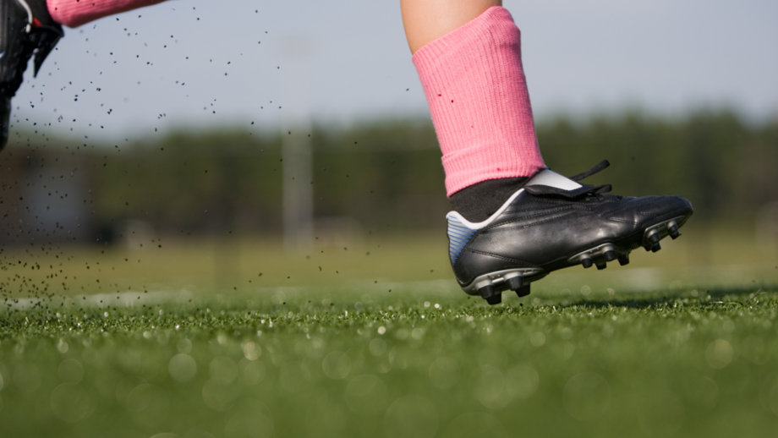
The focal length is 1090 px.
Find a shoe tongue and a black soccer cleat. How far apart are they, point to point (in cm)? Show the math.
Shoe tongue: at (552, 180), depth ~ 113.5 cm
Black soccer cleat: at (556, 232), depth ~ 109.4 cm
Offset across the image ~ 5.3 cm
Depth offset = 113.5 - 109.4 = 4.1 cm
Distance = sqrt(offset across the image**2 + depth offset**2) = sqrt(5.3**2 + 4.1**2) = 6.7 cm
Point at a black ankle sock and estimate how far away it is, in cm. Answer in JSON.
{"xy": [484, 197], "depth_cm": 112.5}
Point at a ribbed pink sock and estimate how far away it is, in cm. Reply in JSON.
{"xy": [479, 101], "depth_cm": 113.0}
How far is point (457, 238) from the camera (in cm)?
113.7
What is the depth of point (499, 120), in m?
1.128
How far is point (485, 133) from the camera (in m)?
1.126
